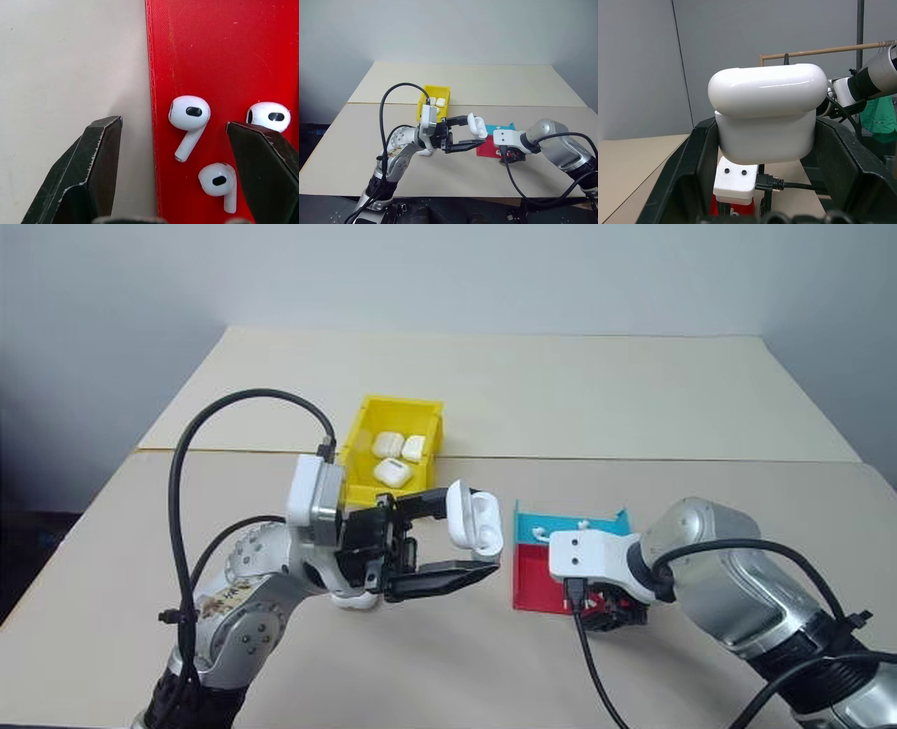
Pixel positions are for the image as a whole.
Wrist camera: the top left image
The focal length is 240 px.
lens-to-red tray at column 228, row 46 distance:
10.8cm
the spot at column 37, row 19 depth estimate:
10.4cm
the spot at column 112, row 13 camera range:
10.4cm
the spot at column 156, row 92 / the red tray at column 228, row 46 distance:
3.9cm
